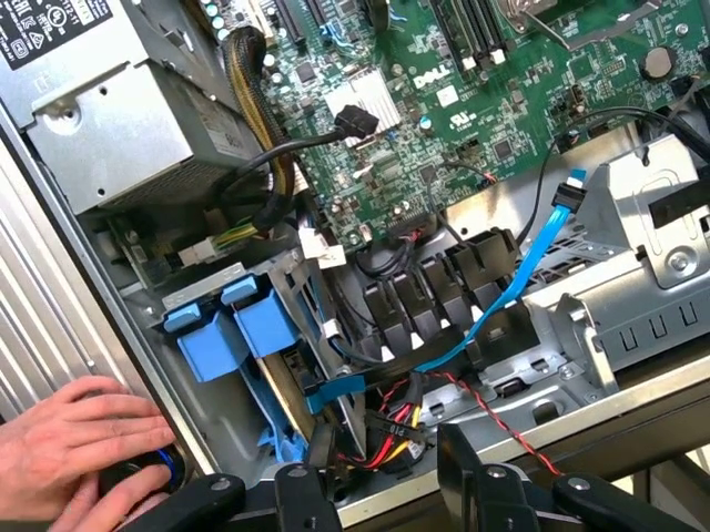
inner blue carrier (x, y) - column 265, row 324
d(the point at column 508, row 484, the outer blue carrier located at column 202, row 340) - 0.17 m
